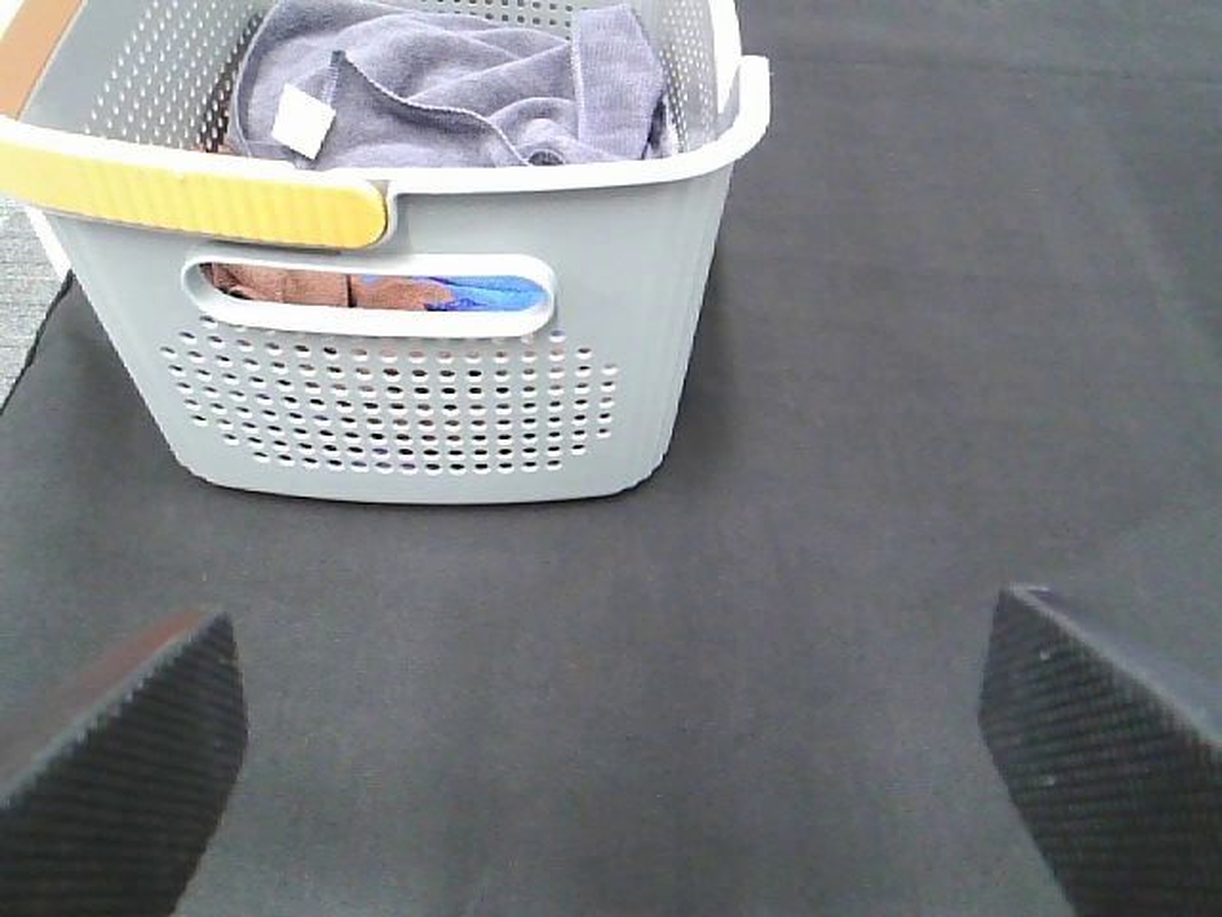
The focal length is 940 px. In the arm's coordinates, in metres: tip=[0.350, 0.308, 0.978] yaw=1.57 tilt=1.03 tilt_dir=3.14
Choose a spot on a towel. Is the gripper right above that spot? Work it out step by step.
Towel: pixel (461, 98)
Going straight down, the gripper lands: below the picture
Gap right in the picture ≈ -0.070 m
Gap up in the picture ≈ 0.384 m
Picture right, in the arm's axes = (cos(yaw), sin(yaw)) = (cos(1.57), sin(1.57)) = (0.001, 1.000)
Picture up, in the arm's axes = (-sin(yaw), cos(yaw)) = (-1.000, 0.001)
Move = gap right × picture right + gap up × picture up = -0.070 × (0.001, 1.000) + 0.384 × (-1.000, 0.001) = (-0.384, -0.070) m
Goal = tip + move = (0.350, 0.308) + (-0.384, -0.070) = (-0.034, 0.238) m
Distance to move = √((-0.384)² + (-0.070)²) = 0.390 m
Lined up (within 0.02 m)? 0.390 ≥ 0.02, so no
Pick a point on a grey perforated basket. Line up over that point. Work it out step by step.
Grey perforated basket: pixel (422, 402)
Going straight down, the gripper lands: below the picture
Gap right in the picture ≈ -0.064 m
Gap up in the picture ≈ 0.175 m
Picture right, in the arm's axes = (cos(yaw), sin(yaw)) = (cos(1.57), sin(1.57)) = (0.001, 1.000)
Picture up, in the arm's axes = (-sin(yaw), cos(yaw)) = (-1.000, 0.001)
Move = gap right × picture right + gap up × picture up = -0.064 × (0.001, 1.000) + 0.175 × (-1.000, 0.001) = (-0.175, -0.064) m
Goal = tip + move = (0.350, 0.308) + (-0.175, -0.064) = (0.175, 0.244) m
Distance to move = √((-0.175)² + (-0.064)²) = 0.186 m
Lined up already (within 0.02 m)? 0.186 ≥ 0.02, so no
